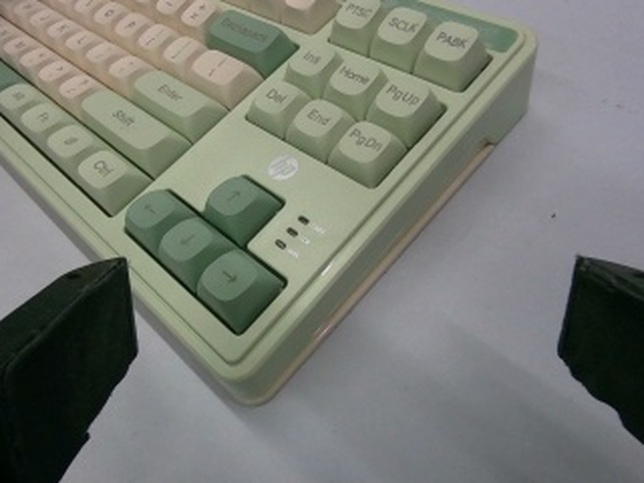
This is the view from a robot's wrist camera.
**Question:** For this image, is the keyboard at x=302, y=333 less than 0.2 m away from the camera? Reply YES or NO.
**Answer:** YES.

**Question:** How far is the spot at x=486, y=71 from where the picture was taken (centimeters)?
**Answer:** It's about 14.5 cm away.

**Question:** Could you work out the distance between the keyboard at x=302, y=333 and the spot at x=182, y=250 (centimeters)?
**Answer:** 4.1 cm or so.

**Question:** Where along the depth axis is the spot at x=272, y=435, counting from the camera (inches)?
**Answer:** The spot at x=272, y=435 sits about 4.7 in away.

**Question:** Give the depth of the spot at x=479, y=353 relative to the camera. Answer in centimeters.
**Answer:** Looks like 12.5 cm.

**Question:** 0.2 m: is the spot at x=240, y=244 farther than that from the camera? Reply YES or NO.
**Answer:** NO.

